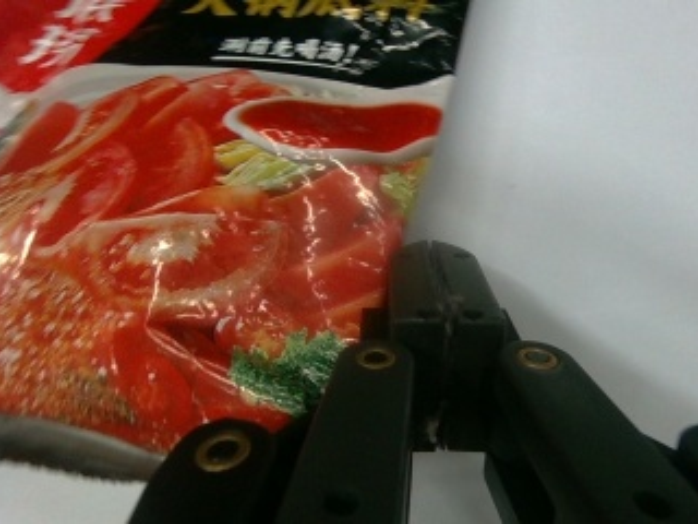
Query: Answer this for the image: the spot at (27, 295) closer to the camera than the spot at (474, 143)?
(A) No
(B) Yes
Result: (B) Yes
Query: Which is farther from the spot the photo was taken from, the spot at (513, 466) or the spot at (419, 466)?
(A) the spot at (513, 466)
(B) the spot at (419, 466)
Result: (B) the spot at (419, 466)
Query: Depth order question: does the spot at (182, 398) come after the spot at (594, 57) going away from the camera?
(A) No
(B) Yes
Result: (A) No
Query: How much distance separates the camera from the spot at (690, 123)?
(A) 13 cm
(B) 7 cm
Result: (A) 13 cm
